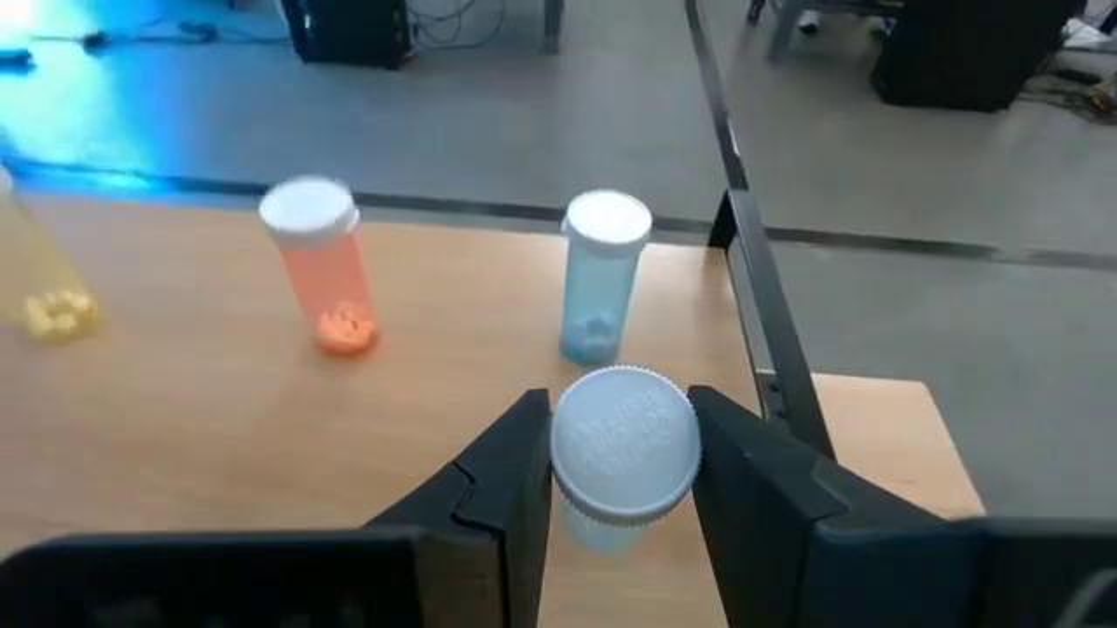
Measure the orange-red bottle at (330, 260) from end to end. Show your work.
Physical size ≈ 6.6 cm
Edge pixels: (293, 178), (369, 347)
Apparent size = √((369 − 293)² + (347 − 178)²) = 185 px
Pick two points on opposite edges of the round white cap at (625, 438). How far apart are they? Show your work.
Physical size ≈ 2.7 cm
Edge pixels: (625, 367), (625, 525)
Apparent size = 525 − 367 = 158 px
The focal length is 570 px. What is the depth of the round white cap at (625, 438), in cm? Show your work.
Distance from the camera = focal length × physical size ÷ apparent size = 570 × 2.7 ÷ 158 = 9.7 cm
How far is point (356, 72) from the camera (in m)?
2.54
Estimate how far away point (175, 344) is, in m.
0.21
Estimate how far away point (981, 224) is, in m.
2.09
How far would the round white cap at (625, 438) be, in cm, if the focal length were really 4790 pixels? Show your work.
Distance from the camera = focal length × physical size ÷ apparent size = 4790 × 2.7 ÷ 158 = 81.9 cm
